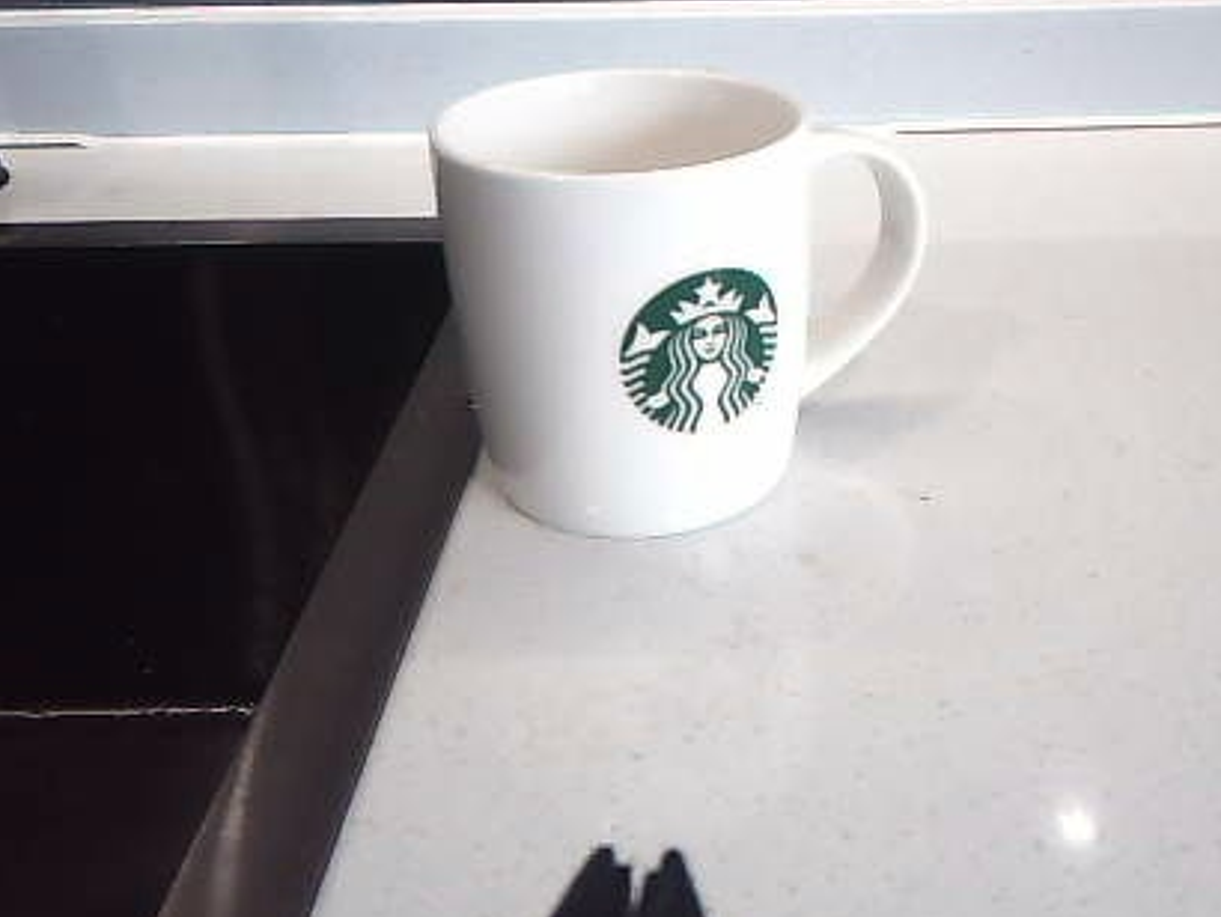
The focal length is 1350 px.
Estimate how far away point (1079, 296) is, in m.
0.44
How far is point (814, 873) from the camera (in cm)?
22.8
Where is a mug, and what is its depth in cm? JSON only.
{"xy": [623, 206], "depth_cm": 27.4}
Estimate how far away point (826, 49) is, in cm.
58.6
